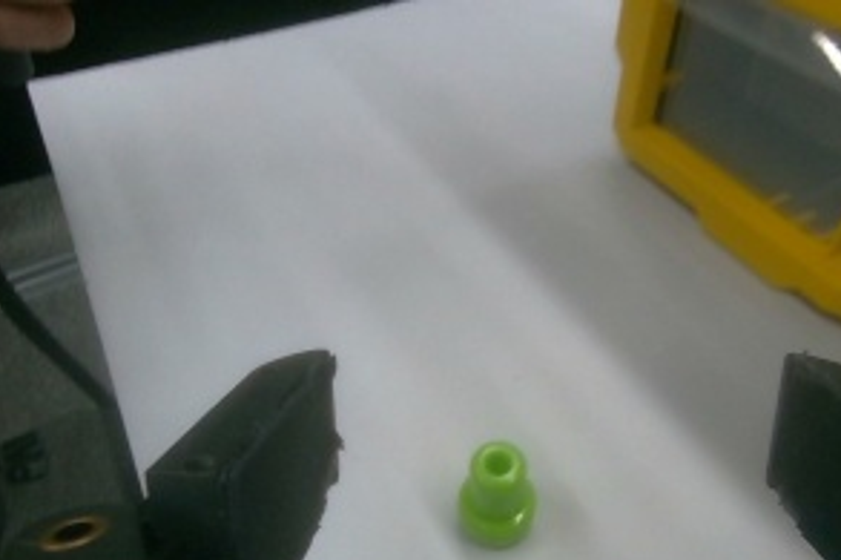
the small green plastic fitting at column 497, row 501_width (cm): 2.4
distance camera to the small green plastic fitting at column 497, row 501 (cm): 19.2
